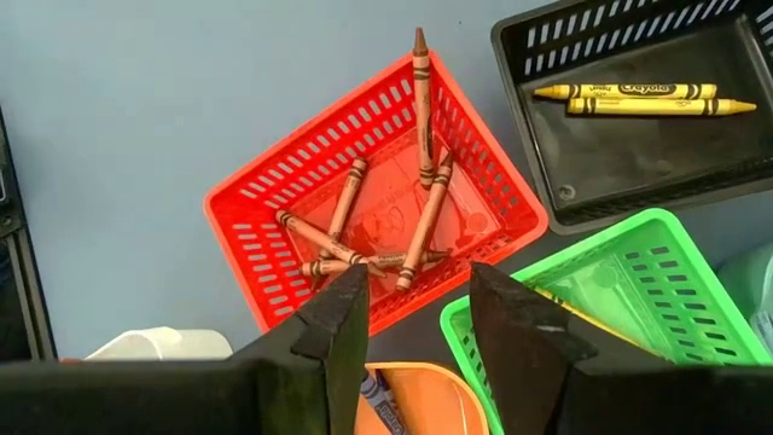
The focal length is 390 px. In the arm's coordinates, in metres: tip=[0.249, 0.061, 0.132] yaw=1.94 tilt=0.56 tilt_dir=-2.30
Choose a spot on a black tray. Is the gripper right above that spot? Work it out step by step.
Black tray: pixel (530, 54)
Going straight down, the gripper lands at: (451, 276)
Gap right in the image: about 0.044 m
Gap up in the image: about 0.121 m
Image right, in the arm's axes = (cos(yaw), sin(yaw)) = (cos(1.94), sin(1.94)) = (-0.361, 0.933)
Image up, in the arm's axes = (-sin(yaw), cos(yaw)) = (-0.933, -0.361)
Move = gap right * image right + gap up * image up = 0.044 * (-0.361, 0.933) + 0.121 * (-0.933, -0.361) = (-0.129, -0.003) m
Goal = tip + move = (0.249, 0.061) + (-0.129, -0.003) = (0.120, 0.058) m
Length of the move = sqrt((-0.129)^2 + (-0.003)^2) = 0.129 m
Lined up (within 0.02 m)? 0.129 >= 0.02, so no
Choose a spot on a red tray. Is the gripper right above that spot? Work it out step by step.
Red tray: pixel (246, 230)
Going straight down, the gripper lands at: (451, 276)
Gap right in the image: about -0.122 m
Gap up in the image: about 0.026 m
Image right, in the arm's axes = (cos(yaw), sin(yaw)) = (cos(1.94), sin(1.94)) = (-0.361, 0.933)
Image up, in the arm's axes = (-sin(yaw), cos(yaw)) = (-0.933, -0.361)
Move = gap right * image right + gap up * image up = -0.122 * (-0.361, 0.933) + 0.026 * (-0.933, -0.361) = (0.020, -0.123) m
Goal = tip + move = (0.249, 0.061) + (0.020, -0.123) = (0.269, -0.062) m
Length of the move = sqrt(0.020^2 + (-0.123)^2) = 0.125 m
Lined up (within 0.02 m)? 0.125 >= 0.02, so no
